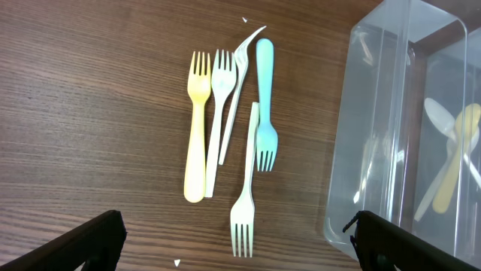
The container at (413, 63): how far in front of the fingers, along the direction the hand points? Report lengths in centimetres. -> 29.8 centimetres
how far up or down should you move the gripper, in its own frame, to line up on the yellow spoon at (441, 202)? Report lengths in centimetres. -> 16.2 centimetres down
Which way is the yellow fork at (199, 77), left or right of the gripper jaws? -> left
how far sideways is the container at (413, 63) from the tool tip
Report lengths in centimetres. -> 25.6 centimetres right
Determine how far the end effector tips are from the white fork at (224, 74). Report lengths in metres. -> 0.200 metres
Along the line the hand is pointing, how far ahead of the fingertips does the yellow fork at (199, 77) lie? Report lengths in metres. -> 0.199 metres
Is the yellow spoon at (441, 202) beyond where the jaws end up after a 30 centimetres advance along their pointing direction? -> no
